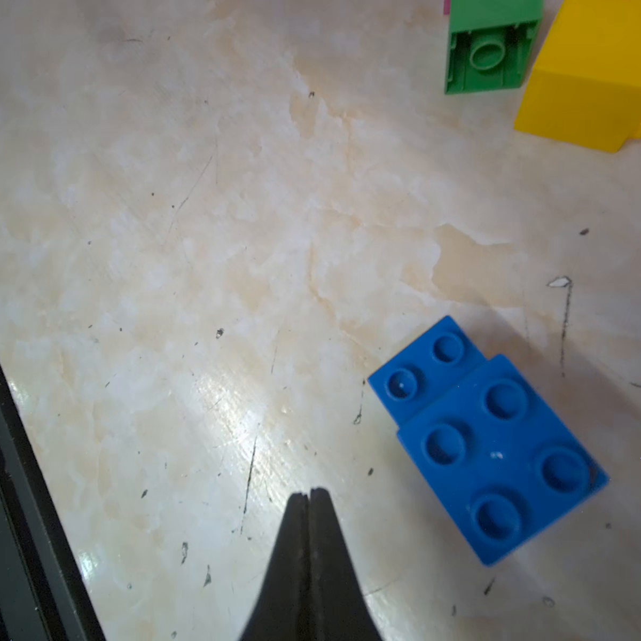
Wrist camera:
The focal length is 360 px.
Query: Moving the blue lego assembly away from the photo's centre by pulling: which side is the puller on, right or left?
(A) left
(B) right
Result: B
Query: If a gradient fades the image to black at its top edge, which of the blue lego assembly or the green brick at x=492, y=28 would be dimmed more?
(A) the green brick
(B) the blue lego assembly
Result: A
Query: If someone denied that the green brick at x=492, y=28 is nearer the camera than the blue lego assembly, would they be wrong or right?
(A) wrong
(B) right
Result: B
